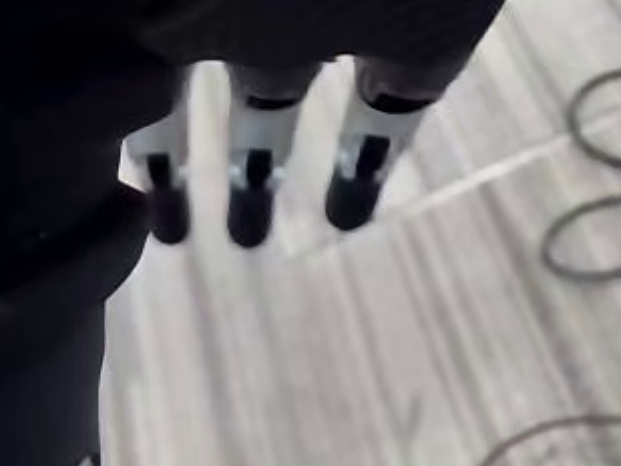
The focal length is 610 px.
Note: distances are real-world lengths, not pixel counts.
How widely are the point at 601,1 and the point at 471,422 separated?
40.7cm

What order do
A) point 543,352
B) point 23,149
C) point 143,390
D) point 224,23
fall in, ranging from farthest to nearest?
1. point 143,390
2. point 543,352
3. point 224,23
4. point 23,149

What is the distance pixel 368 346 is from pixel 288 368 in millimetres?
88

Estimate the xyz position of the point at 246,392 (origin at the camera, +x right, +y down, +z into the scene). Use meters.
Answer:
(-0.067, 0.166, 0.617)

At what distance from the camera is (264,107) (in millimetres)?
132

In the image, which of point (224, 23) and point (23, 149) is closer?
point (23, 149)

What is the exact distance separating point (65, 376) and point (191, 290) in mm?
666

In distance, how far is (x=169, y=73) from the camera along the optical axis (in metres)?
0.06

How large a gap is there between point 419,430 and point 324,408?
0.09 meters

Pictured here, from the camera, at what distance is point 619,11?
0.61m

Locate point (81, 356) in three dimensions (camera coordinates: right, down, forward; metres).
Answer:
(-0.024, 0.013, 0.060)

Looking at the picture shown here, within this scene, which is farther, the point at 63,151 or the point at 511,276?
the point at 511,276

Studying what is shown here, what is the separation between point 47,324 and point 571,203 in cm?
55.6

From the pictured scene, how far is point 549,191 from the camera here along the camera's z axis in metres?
0.57

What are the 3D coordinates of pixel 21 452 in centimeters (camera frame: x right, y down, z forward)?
(-2.9, 2.2, 5.6)

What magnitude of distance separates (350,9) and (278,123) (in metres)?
0.06

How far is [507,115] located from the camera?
619 millimetres

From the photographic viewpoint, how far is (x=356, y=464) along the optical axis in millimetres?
531

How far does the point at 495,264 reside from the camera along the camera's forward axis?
22.01 inches

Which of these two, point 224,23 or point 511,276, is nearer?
point 224,23

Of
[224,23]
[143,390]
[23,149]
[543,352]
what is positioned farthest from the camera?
[143,390]

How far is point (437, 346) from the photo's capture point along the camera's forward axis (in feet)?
1.80

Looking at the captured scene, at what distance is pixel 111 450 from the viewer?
0.66 meters
